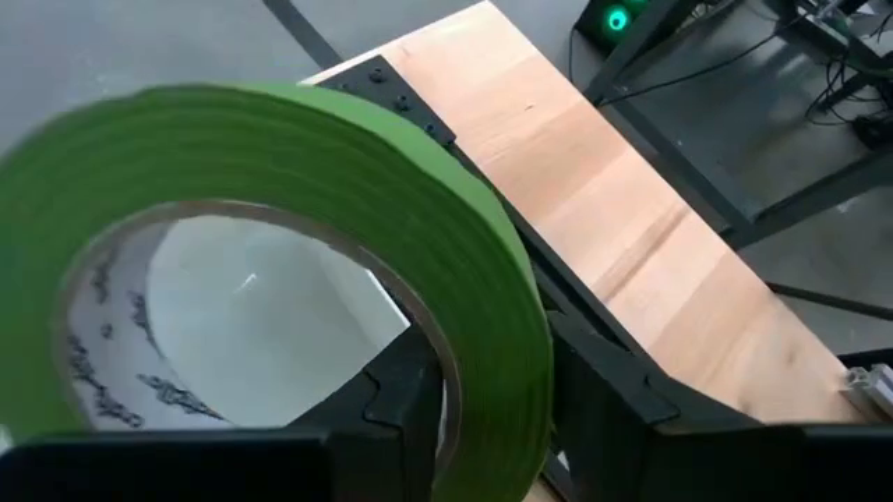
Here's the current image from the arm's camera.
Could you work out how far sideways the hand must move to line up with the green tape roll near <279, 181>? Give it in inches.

My estimate is 1.5 in left.

